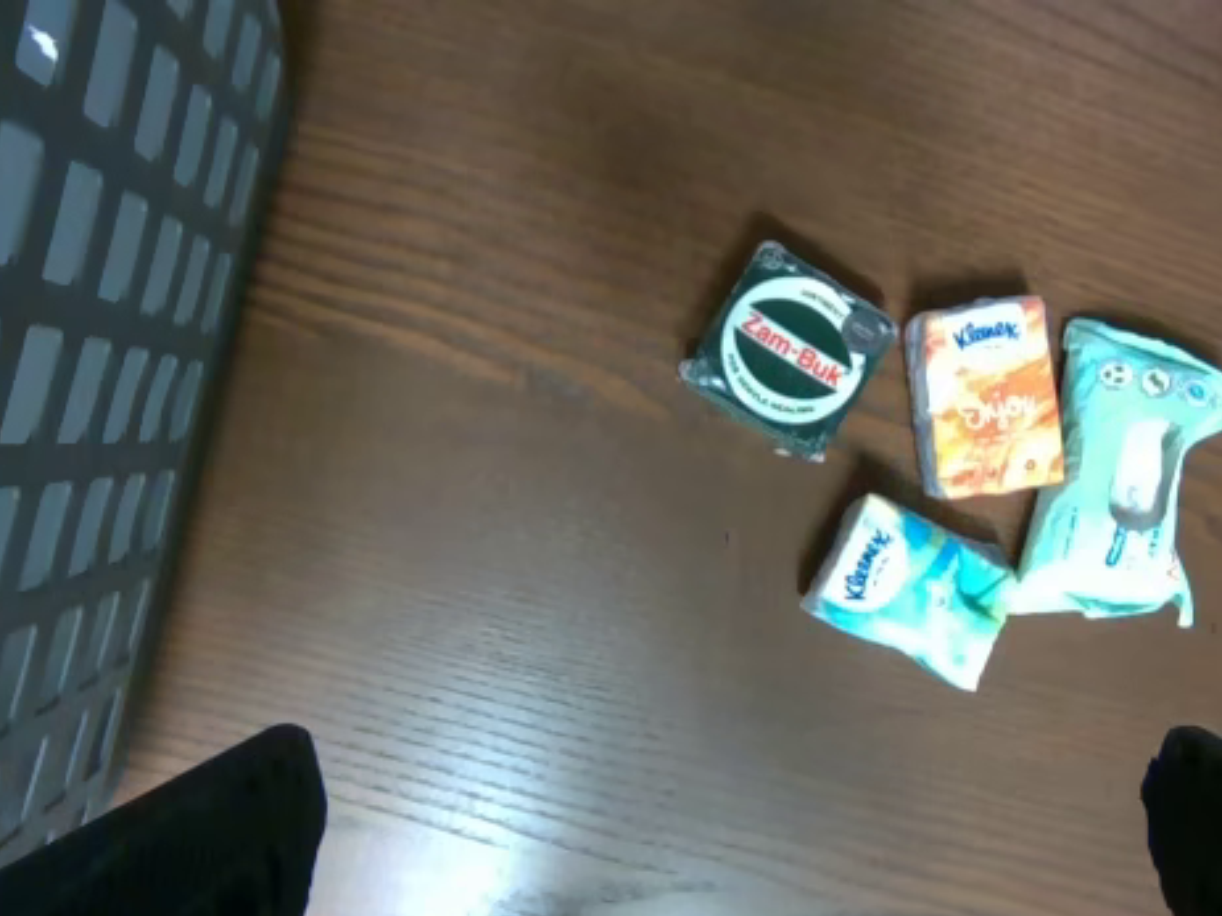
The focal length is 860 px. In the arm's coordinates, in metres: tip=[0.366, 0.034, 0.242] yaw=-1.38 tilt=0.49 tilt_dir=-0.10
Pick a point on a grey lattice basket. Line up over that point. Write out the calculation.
Grey lattice basket: at (77, 114)
Going straight down, the gripper lands at: (627, 571)
Offset right in the picture ≈ -0.120 m
Offset up in the picture ≈ 0.110 m
Picture right, in the arm's axes = (cos(yaw), sin(yaw)) = (cos(-1.38), sin(-1.38)) = (0.190, -0.982)
Picture up, in the arm's axes = (-sin(yaw), cos(yaw)) = (0.982, 0.190)
Move = offset right × picture right + offset up × picture up = -0.120 × (0.190, -0.982) + 0.110 × (0.982, 0.190) = (0.085, 0.139) m
New position = tip + move = (0.366, 0.034) + (0.085, 0.139) = (0.451, 0.173) m
Length of the move = √(0.085² + 0.139²) = 0.163 m
Lined up already (within 0.02 m)? 0.163 ≥ 0.02, so no
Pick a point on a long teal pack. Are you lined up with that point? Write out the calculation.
Long teal pack: at (1152, 399)
Going straight down, the gripper lands at: (627, 571)
Offset right in the picture ≈ 0.202 m
Offset up in the picture ≈ 0.069 m
Picture right, in the arm's axes = (cos(yaw), sin(yaw)) = (cos(-1.38), sin(-1.38)) = (0.190, -0.982)
Picture up, in the arm's axes = (-sin(yaw), cos(yaw)) = (0.982, 0.190)
Move = offset right × picture right + offset up × picture up = 0.202 × (0.190, -0.982) + 0.069 × (0.982, 0.190) = (0.106, -0.185) m
New position = tip + move = (0.366, 0.034) + (0.106, -0.185) = (0.472, -0.151) m
Length of the move = √(0.106² + (-0.185)²) = 0.213 m
Lined up (within 0.02 m)? 0.213 ≥ 0.02, so no
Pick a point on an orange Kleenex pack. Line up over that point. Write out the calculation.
Orange Kleenex pack: at (980, 365)
Going straight down, the gripper lands at: (627, 571)
Offset right in the picture ≈ 0.132 m
Offset up in the picture ≈ 0.081 m
Picture right, in the arm's axes = (cos(yaw), sin(yaw)) = (cos(-1.38), sin(-1.38)) = (0.190, -0.982)
Picture up, in the arm's axes = (-sin(yaw), cos(yaw)) = (0.982, 0.190)
Move = offset right × picture right + offset up × picture up = 0.132 × (0.190, -0.982) + 0.081 × (0.982, 0.190) = (0.105, -0.114) m
New position = tip + move = (0.366, 0.034) + (0.105, -0.114) = (0.471, -0.080) m
Length of the move = √(0.105² + (-0.114)²) = 0.155 m
Lined up already (within 0.02 m)? 0.155 ≥ 0.02, so no
